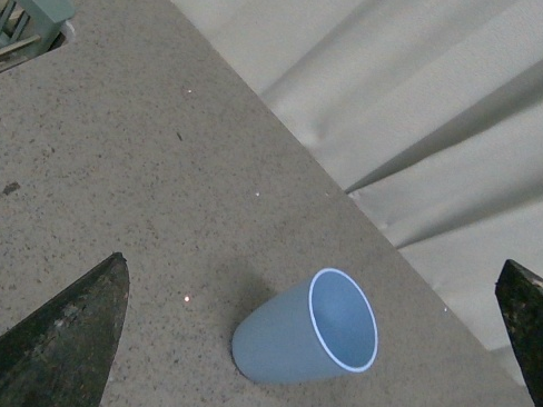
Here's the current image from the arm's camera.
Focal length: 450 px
The distance between the lens and pixel [25, 186] is 31.4 centimeters.
Relative to the camera, pixel [227, 406] sits at a depth of 35.3 centimeters.
From the lens, pixel [408, 346] is about 59.3 centimeters away.
Weighing the blue cup at [306, 330] against pixel [314, 49] for camera distance, the nearer is the blue cup at [306, 330].
When pixel [537, 45] and pixel [328, 80] are compared by camera distance, the farther is pixel [328, 80].
Seen from the camera, pixel [225, 68] lies at a depth of 57.9 centimeters.
A straight line from the blue cup at [306, 330] to pixel [225, 68] would be 38.8 centimeters long.
The estimated distance from pixel [314, 49] to pixel [537, 45] is 24.9 centimeters.
